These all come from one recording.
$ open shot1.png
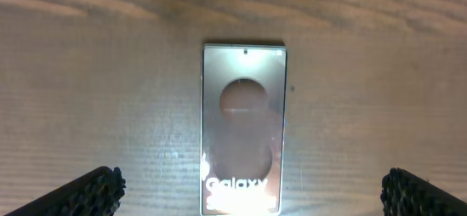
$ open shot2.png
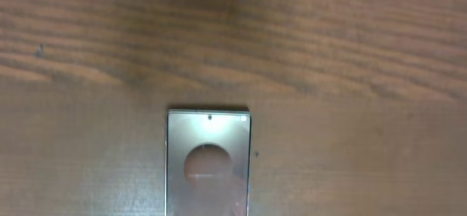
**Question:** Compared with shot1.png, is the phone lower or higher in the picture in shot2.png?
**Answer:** Lower

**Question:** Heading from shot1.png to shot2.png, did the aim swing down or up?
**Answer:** Up

